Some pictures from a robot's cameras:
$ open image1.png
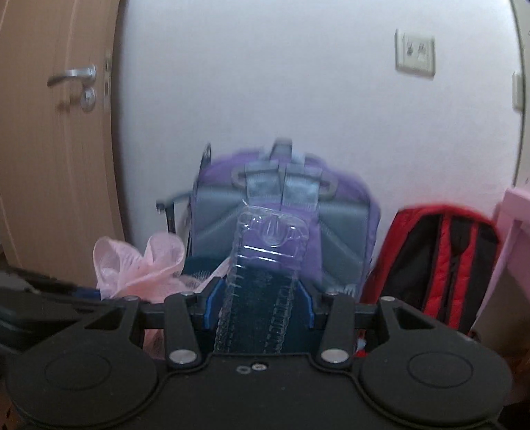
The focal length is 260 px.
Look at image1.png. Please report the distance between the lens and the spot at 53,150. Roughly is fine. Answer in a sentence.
The photo places the spot at 53,150 at a depth of 54 centimetres.
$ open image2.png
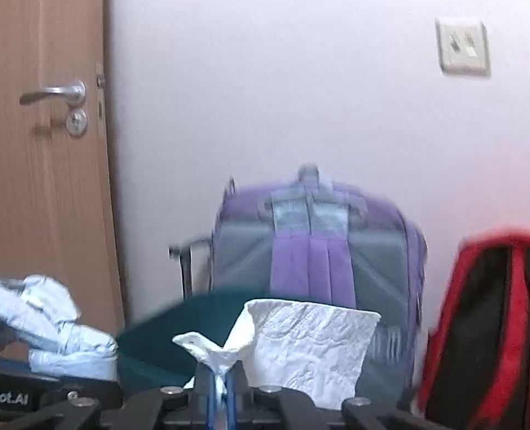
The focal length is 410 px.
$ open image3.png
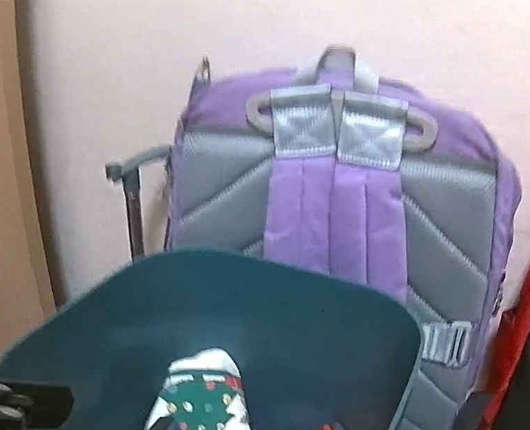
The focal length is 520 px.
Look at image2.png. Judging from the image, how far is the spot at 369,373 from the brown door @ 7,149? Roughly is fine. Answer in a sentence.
The Euclidean distance from the spot at 369,373 to the brown door @ 7,149 measures 91 centimetres.
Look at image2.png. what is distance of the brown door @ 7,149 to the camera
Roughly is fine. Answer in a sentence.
The brown door @ 7,149 lies at roughly 84 centimetres from the camera.
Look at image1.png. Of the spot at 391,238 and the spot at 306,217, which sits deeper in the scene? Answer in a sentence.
Depth comparison of the spot at 391,238 and the spot at 306,217: the farther is the spot at 391,238.
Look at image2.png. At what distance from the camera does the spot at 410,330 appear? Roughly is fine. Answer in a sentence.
Relative to the camera, the spot at 410,330 sits at a depth of 54 centimetres.
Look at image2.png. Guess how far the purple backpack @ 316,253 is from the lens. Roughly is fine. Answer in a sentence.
Looking through the camera, the purple backpack @ 316,253 is about 54 centimetres away.
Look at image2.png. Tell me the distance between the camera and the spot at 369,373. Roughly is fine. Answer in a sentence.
From the look of it, the spot at 369,373 is 55 centimetres from the camera.
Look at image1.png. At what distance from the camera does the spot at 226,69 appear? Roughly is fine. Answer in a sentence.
From the lens, the spot at 226,69 is about 50 centimetres away.
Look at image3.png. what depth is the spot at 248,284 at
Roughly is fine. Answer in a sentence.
Along the camera's viewing axis, the spot at 248,284 is 41 centimetres out.
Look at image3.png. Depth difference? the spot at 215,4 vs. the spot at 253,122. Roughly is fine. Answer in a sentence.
Along the depth axis, the spot at 215,4 lies beyond the spot at 253,122 by 16 centimetres.
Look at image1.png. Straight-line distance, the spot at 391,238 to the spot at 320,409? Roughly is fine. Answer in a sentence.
The spot at 391,238 and the spot at 320,409 sit about 50 centimetres from each other.
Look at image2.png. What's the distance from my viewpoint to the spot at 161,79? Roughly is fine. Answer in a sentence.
In camera coordinates, the spot at 161,79 has a depth of 82 centimetres.
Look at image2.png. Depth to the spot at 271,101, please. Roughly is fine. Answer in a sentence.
The spot at 271,101 lies at roughly 74 centimetres from the camera.
